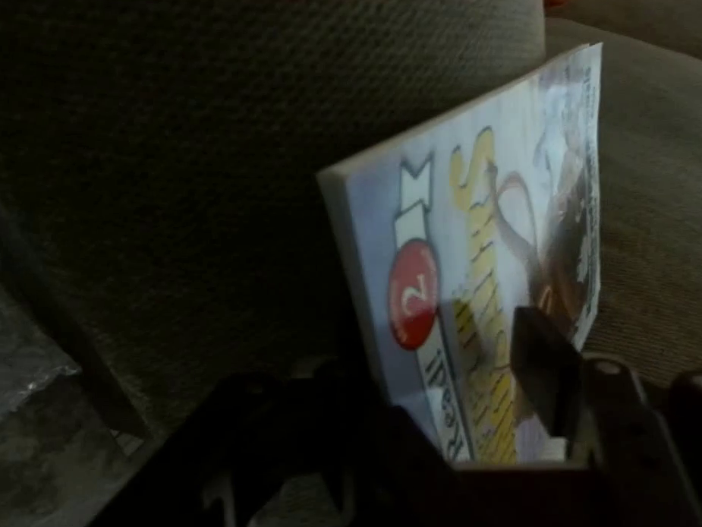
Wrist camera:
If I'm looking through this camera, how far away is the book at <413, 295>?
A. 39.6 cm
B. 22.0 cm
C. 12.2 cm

C.

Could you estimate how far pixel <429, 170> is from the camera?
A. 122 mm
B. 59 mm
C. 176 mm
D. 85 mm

A.

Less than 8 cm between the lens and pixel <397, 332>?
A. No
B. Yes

A.

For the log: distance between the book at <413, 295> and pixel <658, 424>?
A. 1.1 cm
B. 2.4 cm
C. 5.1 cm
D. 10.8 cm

C.

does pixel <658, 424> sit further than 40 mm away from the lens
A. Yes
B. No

A.

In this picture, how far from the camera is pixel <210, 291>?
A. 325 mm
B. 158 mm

B.

